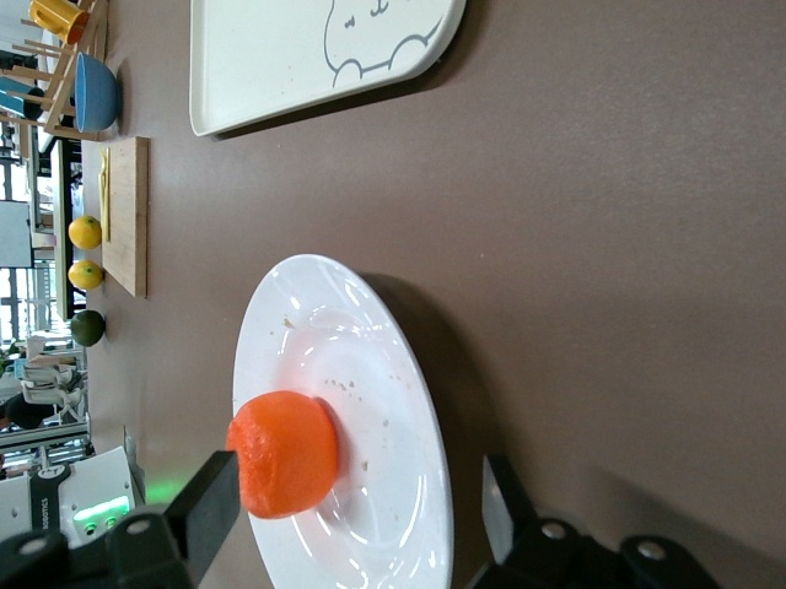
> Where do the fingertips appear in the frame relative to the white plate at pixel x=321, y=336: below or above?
Below.
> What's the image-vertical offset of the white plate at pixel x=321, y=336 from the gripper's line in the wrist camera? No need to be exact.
2cm up.
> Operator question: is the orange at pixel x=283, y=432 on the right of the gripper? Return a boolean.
False
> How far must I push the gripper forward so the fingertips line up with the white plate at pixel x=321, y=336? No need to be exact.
14cm.
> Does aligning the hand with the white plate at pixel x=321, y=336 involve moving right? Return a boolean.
False
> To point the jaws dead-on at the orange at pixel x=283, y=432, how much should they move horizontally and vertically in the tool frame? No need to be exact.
5cm left, 3cm down.
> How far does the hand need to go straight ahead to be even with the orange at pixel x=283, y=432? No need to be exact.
11cm.
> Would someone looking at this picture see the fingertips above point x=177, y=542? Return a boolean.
True.
